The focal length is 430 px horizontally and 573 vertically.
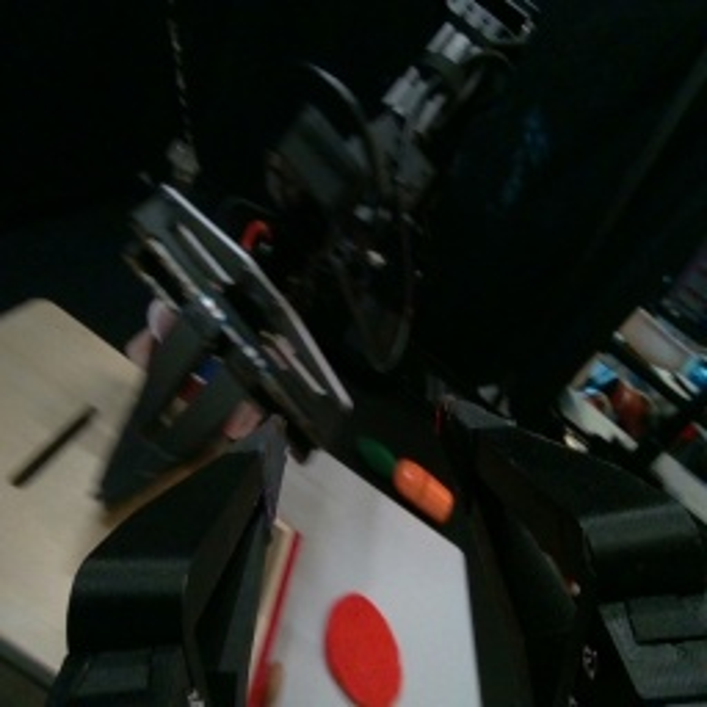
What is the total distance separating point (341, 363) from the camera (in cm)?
59.4

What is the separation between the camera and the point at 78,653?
60 mm
